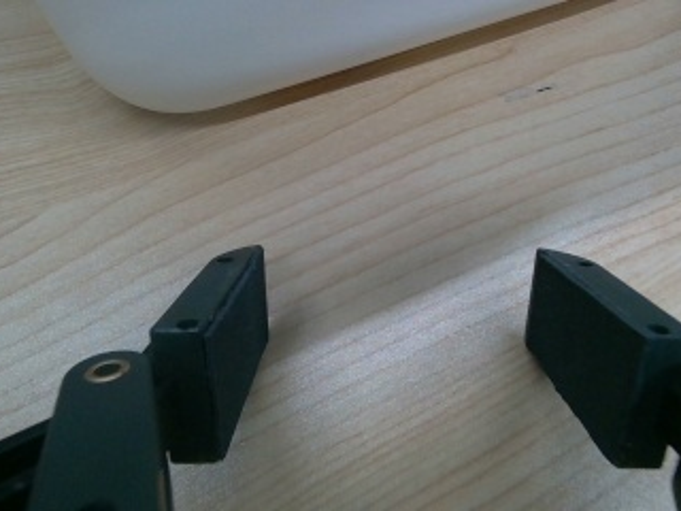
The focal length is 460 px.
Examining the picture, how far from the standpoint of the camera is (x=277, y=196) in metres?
0.13

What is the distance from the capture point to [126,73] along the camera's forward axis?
124 millimetres

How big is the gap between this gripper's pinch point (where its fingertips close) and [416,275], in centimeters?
0.8

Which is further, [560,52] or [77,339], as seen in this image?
[560,52]

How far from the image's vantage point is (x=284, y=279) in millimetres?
117

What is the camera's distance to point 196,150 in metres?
0.14

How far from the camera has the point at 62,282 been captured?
0.386 ft

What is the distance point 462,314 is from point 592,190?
5.6 centimetres

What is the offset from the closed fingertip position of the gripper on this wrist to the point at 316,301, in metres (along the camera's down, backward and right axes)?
(0.004, -0.001, -0.019)

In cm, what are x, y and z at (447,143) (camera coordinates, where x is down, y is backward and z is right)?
(-3.4, -13.8, 3.2)

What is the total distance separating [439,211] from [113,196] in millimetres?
91

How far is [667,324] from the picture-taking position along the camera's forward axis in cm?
6.3

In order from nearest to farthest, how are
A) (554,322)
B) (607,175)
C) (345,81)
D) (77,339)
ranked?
(554,322) → (77,339) → (607,175) → (345,81)

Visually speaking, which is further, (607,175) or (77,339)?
(607,175)

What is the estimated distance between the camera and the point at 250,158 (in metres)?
0.14

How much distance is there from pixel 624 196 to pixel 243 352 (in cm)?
11.2

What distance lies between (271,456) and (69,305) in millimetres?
63

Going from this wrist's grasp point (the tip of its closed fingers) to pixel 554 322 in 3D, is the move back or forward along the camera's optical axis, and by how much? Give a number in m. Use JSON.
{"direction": "back", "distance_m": 0.030}

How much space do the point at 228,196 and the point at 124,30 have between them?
0.05 meters

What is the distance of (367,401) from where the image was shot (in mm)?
102

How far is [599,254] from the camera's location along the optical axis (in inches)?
4.67

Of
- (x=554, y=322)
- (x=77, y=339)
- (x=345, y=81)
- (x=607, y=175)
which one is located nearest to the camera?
(x=554, y=322)

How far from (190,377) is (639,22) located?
195 mm

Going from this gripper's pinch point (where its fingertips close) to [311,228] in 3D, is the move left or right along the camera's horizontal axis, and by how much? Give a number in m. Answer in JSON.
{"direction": "left", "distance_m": 0.020}

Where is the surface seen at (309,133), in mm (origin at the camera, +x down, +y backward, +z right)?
(-37, -141, -9)

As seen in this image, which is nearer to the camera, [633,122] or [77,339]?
[77,339]

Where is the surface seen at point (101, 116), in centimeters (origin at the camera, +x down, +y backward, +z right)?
(-4.4, -14.6, -7.5)
